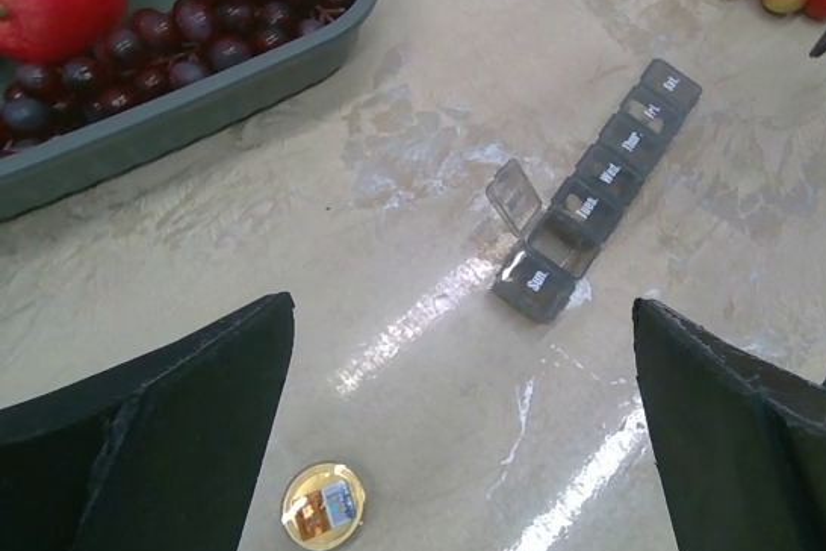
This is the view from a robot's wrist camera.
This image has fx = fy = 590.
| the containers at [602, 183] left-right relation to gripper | right |
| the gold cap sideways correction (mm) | left: 70 |
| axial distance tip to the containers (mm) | 166 |
